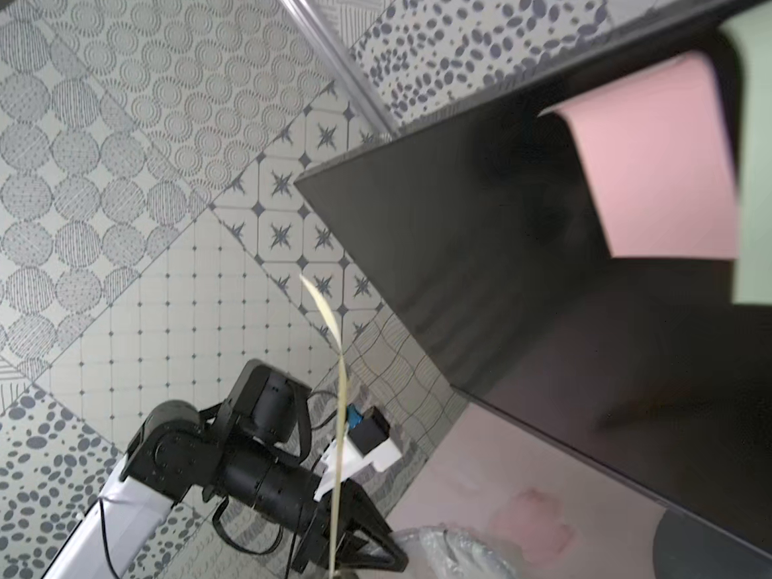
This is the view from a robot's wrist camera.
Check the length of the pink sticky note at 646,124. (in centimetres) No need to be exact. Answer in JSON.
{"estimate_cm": 7}
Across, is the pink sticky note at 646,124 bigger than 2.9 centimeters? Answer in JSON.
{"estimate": true}
